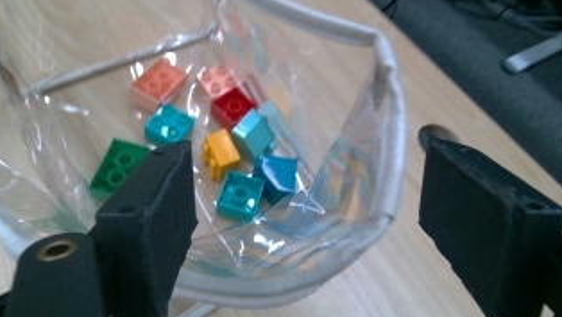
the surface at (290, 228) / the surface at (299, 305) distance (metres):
0.058
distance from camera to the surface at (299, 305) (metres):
0.301
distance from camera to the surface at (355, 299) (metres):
0.311
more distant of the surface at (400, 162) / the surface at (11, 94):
surface at (11, 94)
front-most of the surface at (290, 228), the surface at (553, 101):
surface at (290, 228)
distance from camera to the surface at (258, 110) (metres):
0.362
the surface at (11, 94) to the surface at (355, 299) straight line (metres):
0.339
